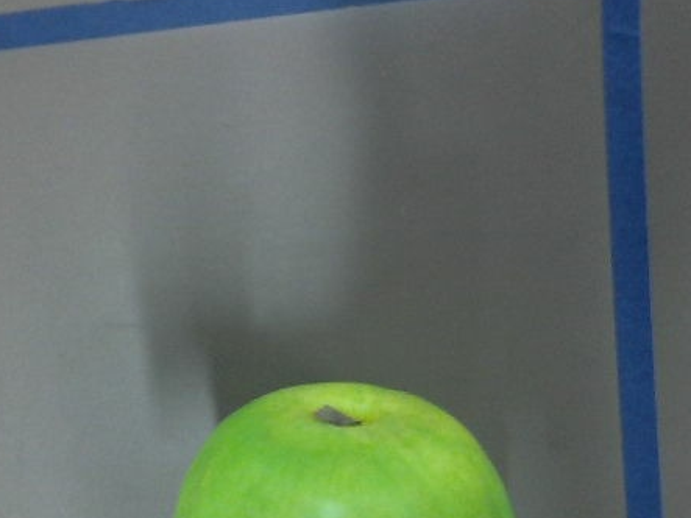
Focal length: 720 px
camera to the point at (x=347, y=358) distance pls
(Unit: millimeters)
203 mm.
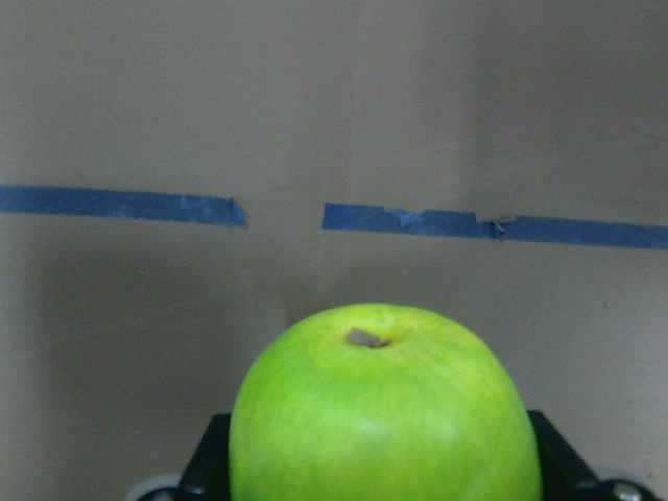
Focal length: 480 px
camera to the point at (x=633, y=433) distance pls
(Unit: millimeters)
212 mm.
